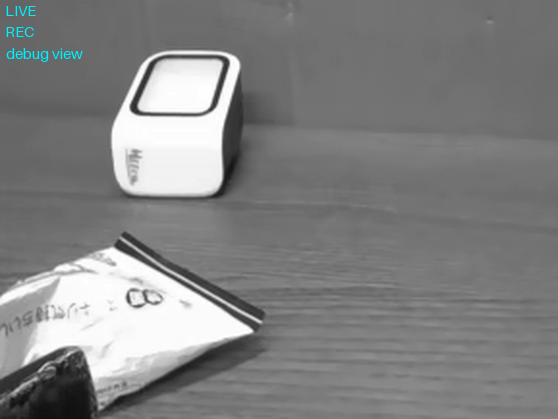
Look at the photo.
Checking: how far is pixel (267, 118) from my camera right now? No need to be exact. 66 centimetres
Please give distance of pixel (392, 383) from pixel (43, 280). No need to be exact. 18 centimetres
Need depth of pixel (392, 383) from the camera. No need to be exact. 34 centimetres
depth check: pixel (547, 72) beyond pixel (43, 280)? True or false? true
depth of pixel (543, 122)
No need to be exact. 58 centimetres
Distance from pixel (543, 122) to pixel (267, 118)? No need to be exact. 28 centimetres
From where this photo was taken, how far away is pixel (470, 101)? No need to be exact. 59 centimetres
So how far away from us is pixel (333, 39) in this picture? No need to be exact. 60 centimetres
